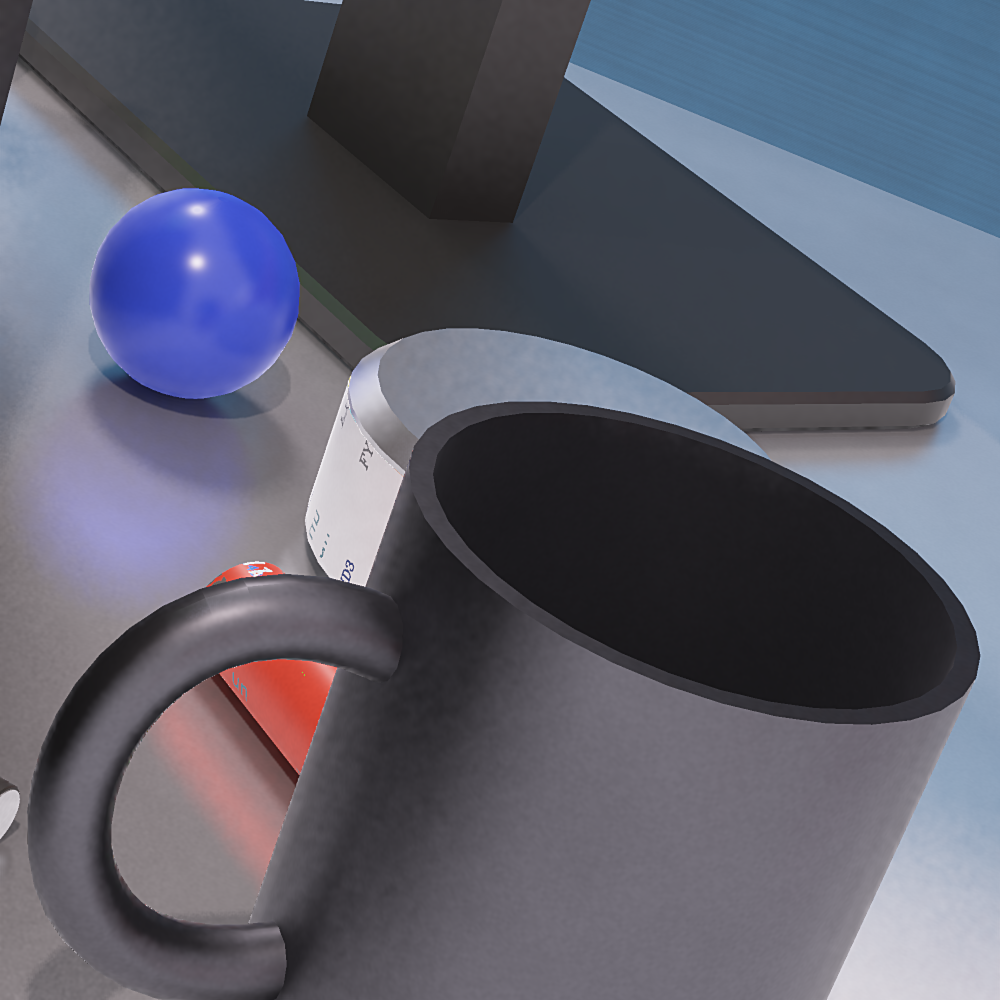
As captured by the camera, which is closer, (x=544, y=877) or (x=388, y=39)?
(x=544, y=877)

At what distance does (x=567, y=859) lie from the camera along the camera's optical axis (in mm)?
312

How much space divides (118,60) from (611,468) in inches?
12.93

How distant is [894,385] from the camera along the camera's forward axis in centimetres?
63.5

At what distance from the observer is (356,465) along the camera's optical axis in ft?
1.545

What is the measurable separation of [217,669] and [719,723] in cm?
5.7

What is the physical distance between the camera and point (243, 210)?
1.697 ft

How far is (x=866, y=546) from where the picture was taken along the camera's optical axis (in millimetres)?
358

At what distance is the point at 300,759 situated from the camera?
0.416 metres

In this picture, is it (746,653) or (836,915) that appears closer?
(836,915)

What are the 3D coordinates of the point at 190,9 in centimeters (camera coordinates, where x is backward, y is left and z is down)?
(-71.3, 8.0, -12.7)

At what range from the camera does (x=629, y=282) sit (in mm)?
639

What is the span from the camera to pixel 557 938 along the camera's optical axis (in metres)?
0.316

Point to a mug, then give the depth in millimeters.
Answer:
(544, 741), 308 millimeters

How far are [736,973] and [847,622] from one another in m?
0.058

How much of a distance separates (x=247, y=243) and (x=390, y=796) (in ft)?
0.684

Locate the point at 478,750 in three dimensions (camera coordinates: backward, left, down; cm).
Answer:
(-31.3, 0.2, 2.8)
